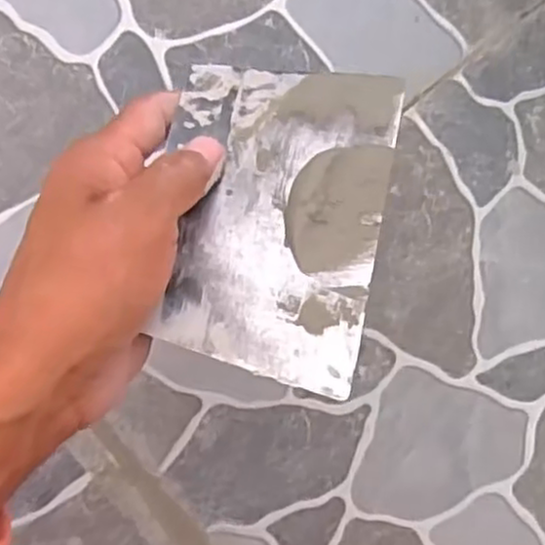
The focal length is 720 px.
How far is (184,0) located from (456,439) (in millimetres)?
300

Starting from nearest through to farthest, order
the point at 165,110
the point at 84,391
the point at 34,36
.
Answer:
1. the point at 84,391
2. the point at 165,110
3. the point at 34,36

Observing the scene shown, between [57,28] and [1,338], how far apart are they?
8.92 inches

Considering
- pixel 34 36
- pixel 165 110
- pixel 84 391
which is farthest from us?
pixel 34 36

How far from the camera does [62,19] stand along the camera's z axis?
1.304 ft

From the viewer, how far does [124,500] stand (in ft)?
1.369

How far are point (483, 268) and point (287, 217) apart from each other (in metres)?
0.187

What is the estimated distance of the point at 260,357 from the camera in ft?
0.868

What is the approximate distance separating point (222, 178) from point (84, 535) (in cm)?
23.8

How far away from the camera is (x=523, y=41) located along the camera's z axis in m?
0.421

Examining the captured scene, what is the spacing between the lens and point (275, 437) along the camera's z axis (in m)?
0.423

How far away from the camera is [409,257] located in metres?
0.424

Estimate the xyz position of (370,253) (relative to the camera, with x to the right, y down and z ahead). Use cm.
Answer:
(3.8, -0.8, 28.0)

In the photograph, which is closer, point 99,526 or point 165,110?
point 165,110

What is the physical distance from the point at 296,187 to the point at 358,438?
0.196m

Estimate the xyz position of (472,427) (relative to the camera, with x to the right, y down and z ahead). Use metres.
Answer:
(0.119, 0.092, 0.433)

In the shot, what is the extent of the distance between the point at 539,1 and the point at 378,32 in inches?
3.88

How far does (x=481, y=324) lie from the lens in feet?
1.406

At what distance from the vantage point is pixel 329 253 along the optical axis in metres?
0.279

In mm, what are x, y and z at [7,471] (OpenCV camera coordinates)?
(-88, 66, 244)

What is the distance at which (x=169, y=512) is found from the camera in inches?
16.56

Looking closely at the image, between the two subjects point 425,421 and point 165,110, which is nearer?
point 165,110

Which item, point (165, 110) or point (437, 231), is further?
point (437, 231)
